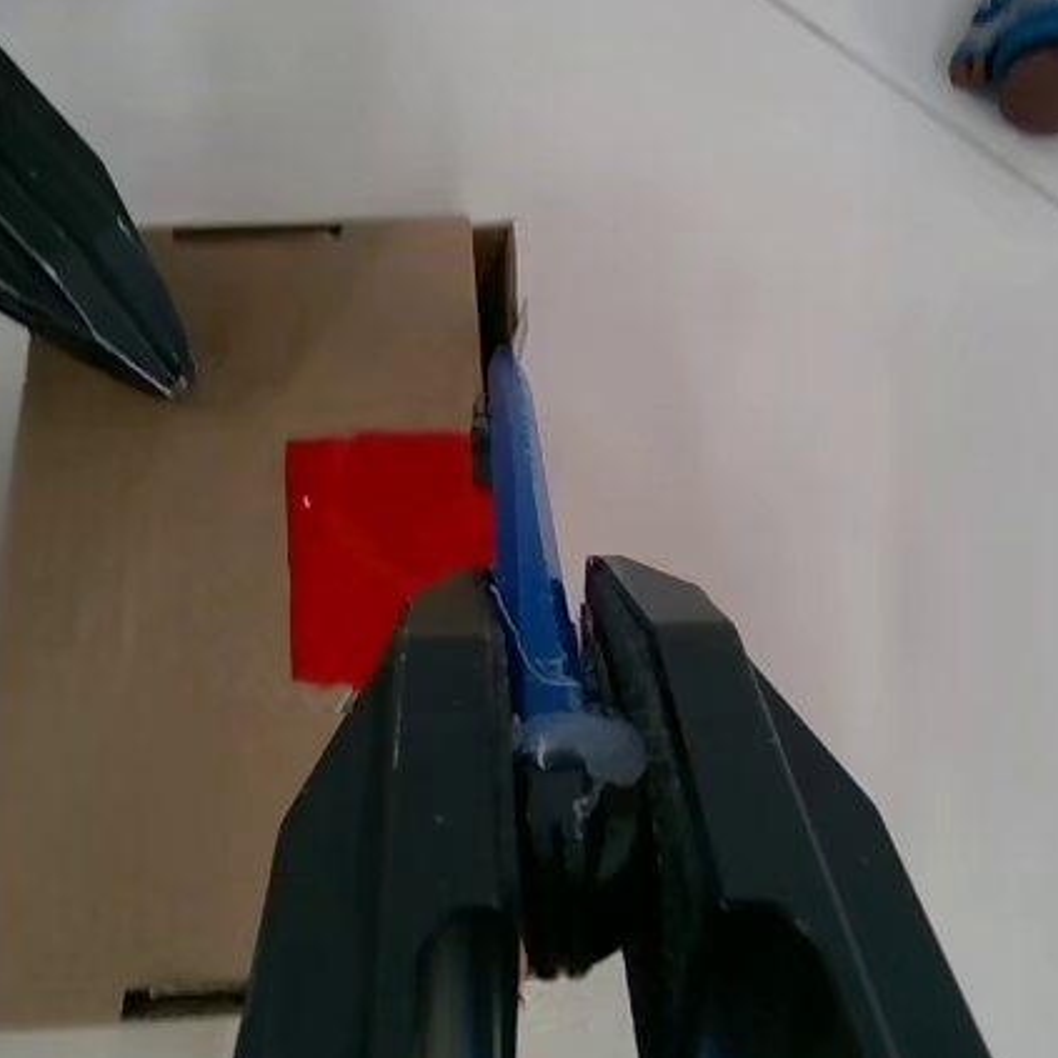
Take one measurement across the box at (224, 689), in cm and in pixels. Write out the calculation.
True size ≈ 14.5 cm
Opposite edges: (181, 1015), (286, 229)
Apparent size = √((286 − 181)² + (1015 − 229)²) = 793 px
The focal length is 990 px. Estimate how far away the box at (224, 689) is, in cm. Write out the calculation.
Distance from the camera = focal length × true size / apparent size = 990 × 14.5 / 793 = 18.1 cm
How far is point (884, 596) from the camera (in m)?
0.239
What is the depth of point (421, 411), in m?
0.187
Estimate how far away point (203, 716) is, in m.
0.166
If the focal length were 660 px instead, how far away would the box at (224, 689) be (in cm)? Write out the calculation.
Distance from the camera = focal length × true size / apparent size = 660 × 14.5 / 793 = 12.1 cm
